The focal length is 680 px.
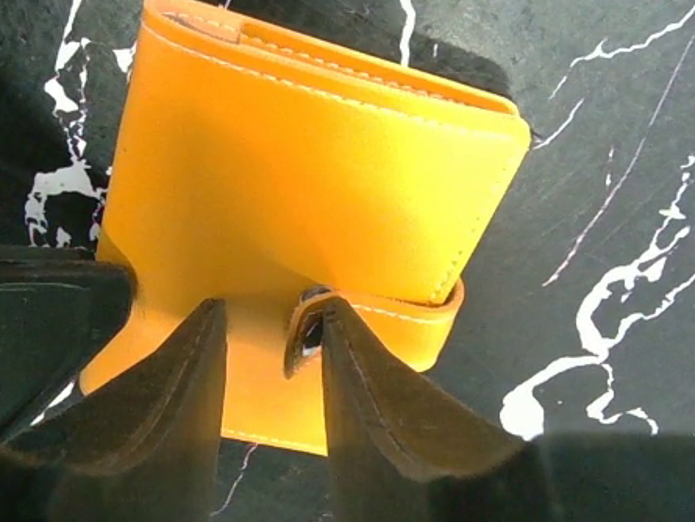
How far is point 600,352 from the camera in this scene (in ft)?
0.599

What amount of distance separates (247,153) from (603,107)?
0.072 metres

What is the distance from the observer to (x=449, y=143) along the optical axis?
0.417 ft

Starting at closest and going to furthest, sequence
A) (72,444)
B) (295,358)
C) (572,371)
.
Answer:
(72,444) → (295,358) → (572,371)

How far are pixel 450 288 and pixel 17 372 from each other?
0.089m

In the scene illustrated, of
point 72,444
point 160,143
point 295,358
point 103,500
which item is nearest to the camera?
point 103,500

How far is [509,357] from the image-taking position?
0.183 m

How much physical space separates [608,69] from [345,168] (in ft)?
0.181

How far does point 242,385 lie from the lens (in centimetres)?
15.8

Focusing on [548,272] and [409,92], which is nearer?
[409,92]

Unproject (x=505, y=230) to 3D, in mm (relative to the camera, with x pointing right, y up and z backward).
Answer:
(35, 7, -158)

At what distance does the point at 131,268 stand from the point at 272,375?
0.041 m

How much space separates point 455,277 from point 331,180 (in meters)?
0.036

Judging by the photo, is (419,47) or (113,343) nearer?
(419,47)

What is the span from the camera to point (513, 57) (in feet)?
0.435

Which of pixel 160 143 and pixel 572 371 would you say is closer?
pixel 160 143

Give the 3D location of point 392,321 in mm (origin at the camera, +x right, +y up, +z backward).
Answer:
(9, -13, -146)

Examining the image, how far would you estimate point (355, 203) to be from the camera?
0.133 meters

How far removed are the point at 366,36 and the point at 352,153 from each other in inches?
0.92

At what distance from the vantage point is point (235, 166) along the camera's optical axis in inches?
4.97

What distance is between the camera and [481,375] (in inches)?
7.38

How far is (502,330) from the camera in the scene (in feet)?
0.582

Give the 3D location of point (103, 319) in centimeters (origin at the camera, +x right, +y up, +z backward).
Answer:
(-5.1, -1.2, -13.8)
